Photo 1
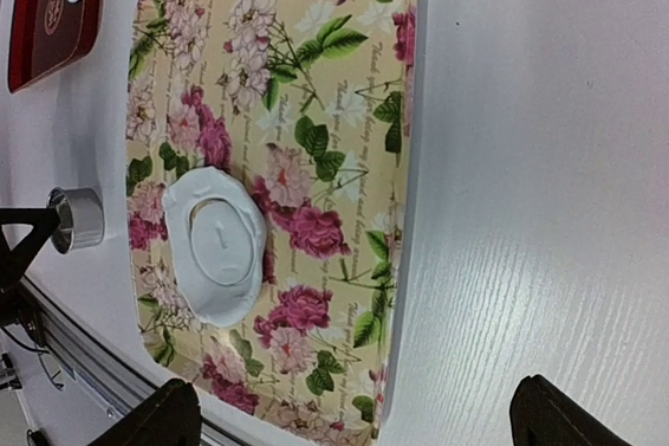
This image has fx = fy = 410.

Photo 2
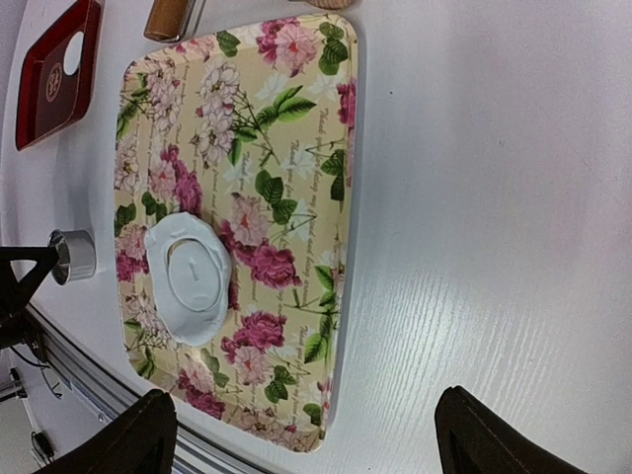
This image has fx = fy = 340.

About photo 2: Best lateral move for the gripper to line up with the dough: left.
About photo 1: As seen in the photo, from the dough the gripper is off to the right.
